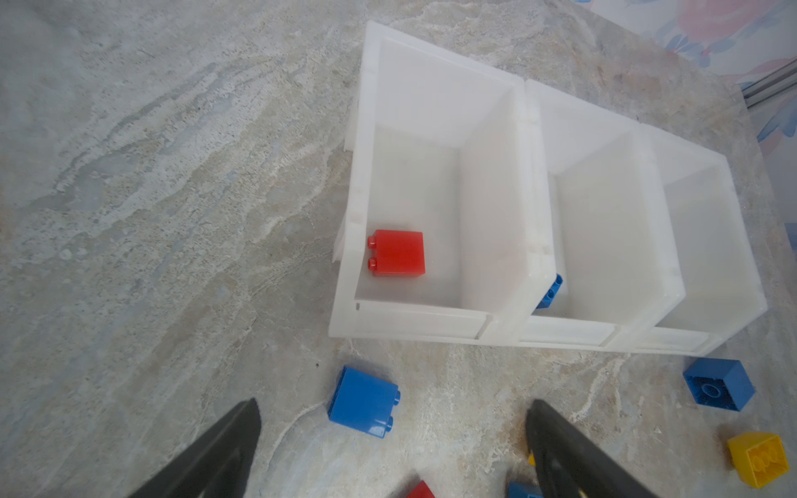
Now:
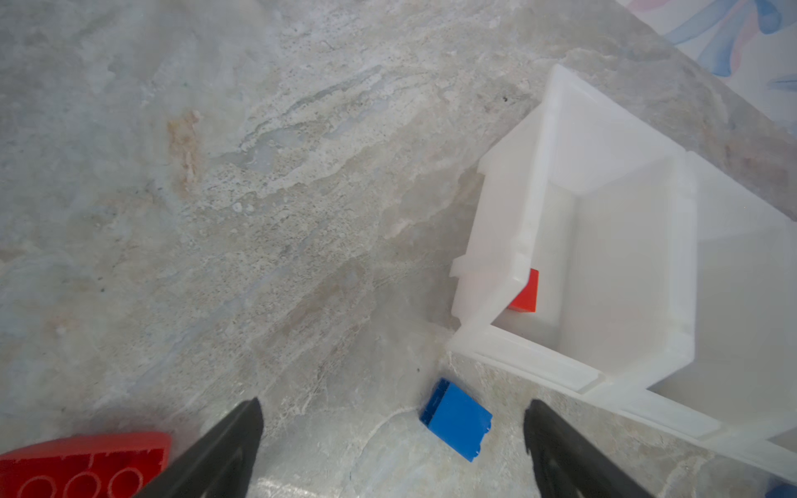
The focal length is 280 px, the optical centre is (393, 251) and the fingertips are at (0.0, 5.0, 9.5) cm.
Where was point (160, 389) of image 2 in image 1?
[7, 477]
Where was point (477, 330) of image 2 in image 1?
[346, 310]
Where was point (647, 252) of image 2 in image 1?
[506, 186]
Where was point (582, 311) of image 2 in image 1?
[472, 259]
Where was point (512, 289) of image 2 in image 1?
[354, 259]
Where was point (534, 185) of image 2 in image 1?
[360, 150]
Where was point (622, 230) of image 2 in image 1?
[488, 171]
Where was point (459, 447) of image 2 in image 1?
[367, 428]
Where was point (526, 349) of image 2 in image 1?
[409, 313]
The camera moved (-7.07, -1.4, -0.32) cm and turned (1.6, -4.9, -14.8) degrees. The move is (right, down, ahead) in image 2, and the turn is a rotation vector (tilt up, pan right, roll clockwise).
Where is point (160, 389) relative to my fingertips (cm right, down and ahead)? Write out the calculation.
In image 1: (7, 477)
Lens distortion: small, but non-square pixels can throw off triangulation
Depth ≈ 15.6 cm
Right of the camera ≈ -13.0 cm
Down from the camera ≈ 7.2 cm
From the fingertips = (right, down, depth) − fingertips = (-13.0, 7.2, 15.6) − (0.0, 5.0, 9.5) = (-13.0, 2.2, 6.1) cm
If I closed now, would that point be between the fingertips? no
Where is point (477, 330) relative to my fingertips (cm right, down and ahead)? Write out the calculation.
In image 1: (346, 310)
Lens distortion: small
With the camera's turn undone = (346, 310) rotated by (-1.6, 4.9, 14.8) degrees = (356, 306)
Parallax in x = 356 − 477 = -121 px
Pixels from centre = 356 − 393 = -37 px
Depth = (focal length × move right − pixels from centre × move ahead) ÷ parallax = (280 × (-7.07) − (-37) × (-0.32)) ÷ (-121) = (-1979.6 − 11.84) ÷ (-121) = -1991.44 ÷ (-121) = 16.5 cm
Right of the camera ≈ 4.9 cm
Down from the camera ≈ 4.4 cm
From the fingertips = (right, down, depth) − fingertips = (4.9, 4.4, 16.5) − (0.0, 5.0, 9.5) = (4.9, -0.6, 7.0) cm
If I closed now, would that point be between the fingertips? no
